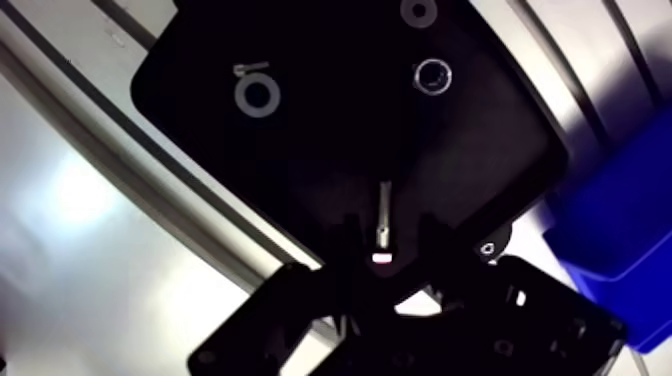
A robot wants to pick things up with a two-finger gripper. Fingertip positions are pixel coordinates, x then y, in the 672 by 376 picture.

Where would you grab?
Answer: [[351, 220], [411, 211]]

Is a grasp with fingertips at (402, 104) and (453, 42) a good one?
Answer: Yes

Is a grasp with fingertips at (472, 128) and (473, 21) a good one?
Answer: No

